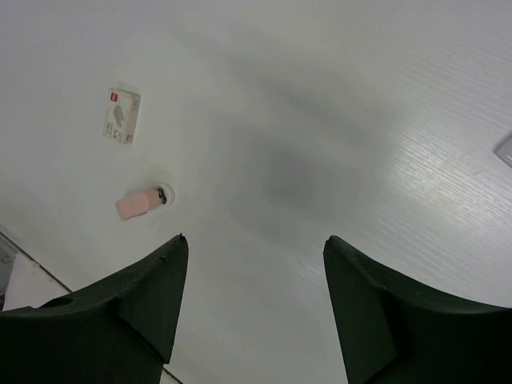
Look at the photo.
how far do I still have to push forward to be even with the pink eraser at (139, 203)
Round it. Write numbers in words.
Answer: Thirteen centimetres
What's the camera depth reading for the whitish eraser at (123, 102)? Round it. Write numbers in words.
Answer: Thirty-four centimetres
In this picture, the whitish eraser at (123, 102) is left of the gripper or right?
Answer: Left
